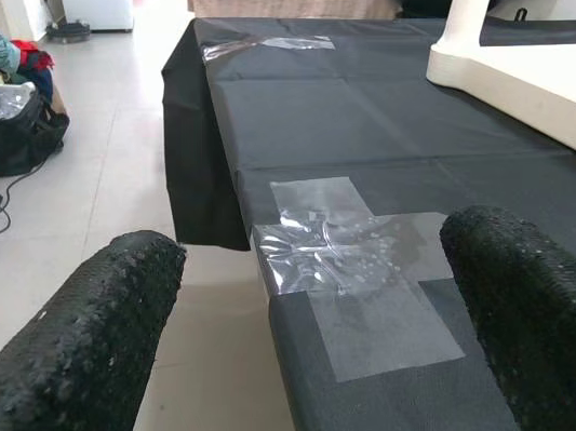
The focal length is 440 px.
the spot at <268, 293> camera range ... 22cm
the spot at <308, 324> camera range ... 19cm
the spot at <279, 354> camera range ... 19cm
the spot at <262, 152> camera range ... 33cm
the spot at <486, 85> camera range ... 45cm
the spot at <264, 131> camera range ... 36cm
